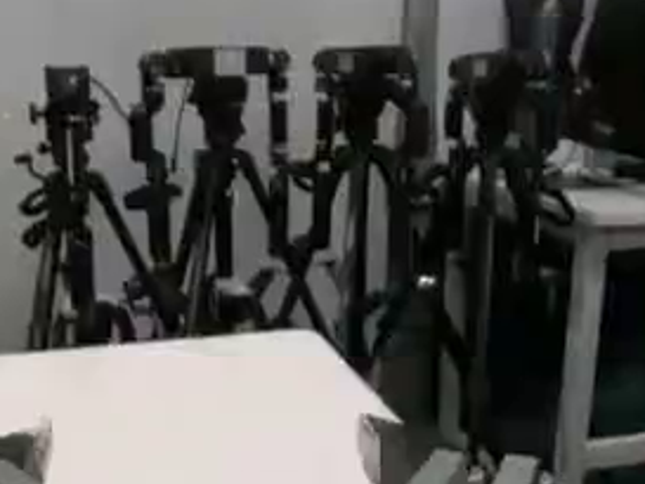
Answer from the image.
the point at column 483, row 121 depth from viewpoint - 1.56 metres.
the point at column 395, row 86 depth from viewpoint - 1.32 metres.
the point at column 336, row 107 depth from viewpoint - 1.49 metres.
